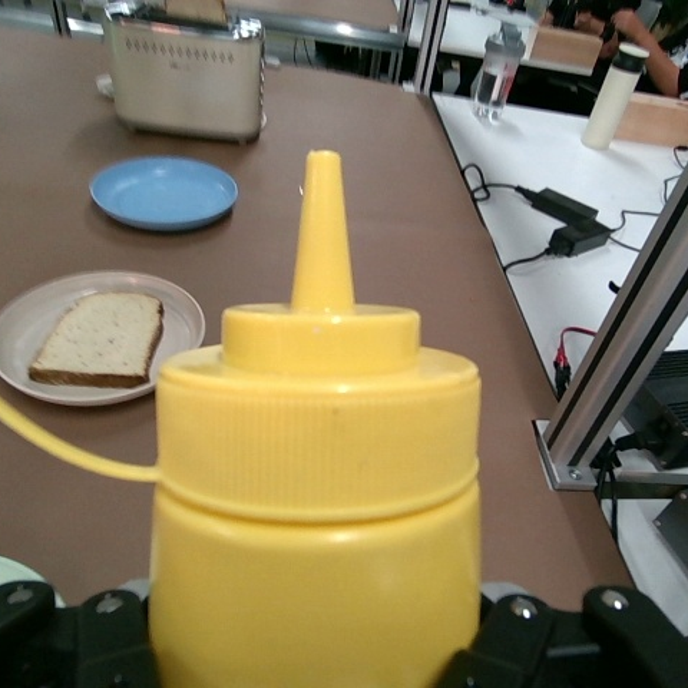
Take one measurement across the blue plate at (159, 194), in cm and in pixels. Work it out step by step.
Actual span ≈ 19.4 cm
Edge pixels: (92, 194), (237, 194)
Apparent span = 237 - 92 = 145 px
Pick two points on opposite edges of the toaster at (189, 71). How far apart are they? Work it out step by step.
Actual span ≈ 23.8 cm
Edge pixels: (112, 63), (263, 80)
Apparent span = sqrt((263 - 112)^2 + (80 - 63)^2) = 152 px
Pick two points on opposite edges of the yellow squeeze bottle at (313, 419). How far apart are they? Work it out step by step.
Actual span ≈ 5.4 cm
Edge pixels: (158, 419), (478, 419)
Apparent span = 478 - 158 = 320 px
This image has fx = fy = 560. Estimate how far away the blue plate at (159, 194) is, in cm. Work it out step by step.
Depth = focal length * actual span / apparent span = 560 * 19.4 / 145 = 74.9 cm
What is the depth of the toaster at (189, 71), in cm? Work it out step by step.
Depth = focal length * actual span / apparent span = 560 * 23.8 / 152 = 87.7 cm
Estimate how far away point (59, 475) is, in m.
0.450
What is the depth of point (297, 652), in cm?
8.3
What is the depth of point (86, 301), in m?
0.589
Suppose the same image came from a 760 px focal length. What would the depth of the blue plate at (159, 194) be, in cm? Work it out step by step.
Depth = focal length * actual span / apparent span = 760 * 19.4 / 145 = 101.7 cm
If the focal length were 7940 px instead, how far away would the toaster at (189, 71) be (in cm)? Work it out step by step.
Depth = focal length * actual span / apparent span = 7940 * 23.8 / 152 = 1243.2 cm
